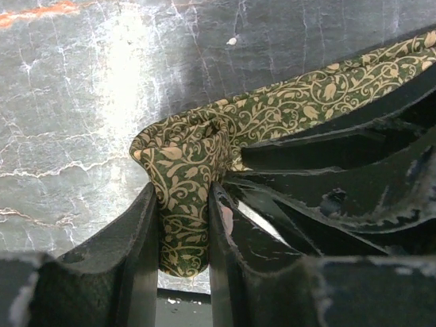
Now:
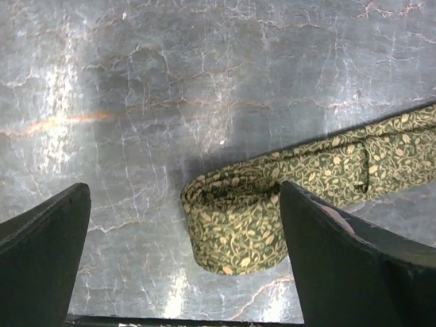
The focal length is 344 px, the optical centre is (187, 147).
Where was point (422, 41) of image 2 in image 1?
out of view
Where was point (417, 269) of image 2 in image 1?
on the gripper
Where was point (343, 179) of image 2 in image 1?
hidden
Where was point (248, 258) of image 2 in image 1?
hidden
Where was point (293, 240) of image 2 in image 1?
on the gripper
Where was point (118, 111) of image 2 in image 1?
out of view
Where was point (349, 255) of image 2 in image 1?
on the gripper
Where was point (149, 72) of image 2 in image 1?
out of view
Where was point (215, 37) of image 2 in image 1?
out of view
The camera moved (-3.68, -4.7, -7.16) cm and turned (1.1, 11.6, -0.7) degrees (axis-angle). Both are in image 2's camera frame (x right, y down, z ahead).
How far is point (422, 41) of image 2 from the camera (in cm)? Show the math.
In image 1: out of view, so can't triangulate
Depth by eye ~ 24.9 cm
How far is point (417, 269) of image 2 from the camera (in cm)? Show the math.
In image 1: it moves with the camera, so can't triangulate
Depth by eye ~ 6.1 cm
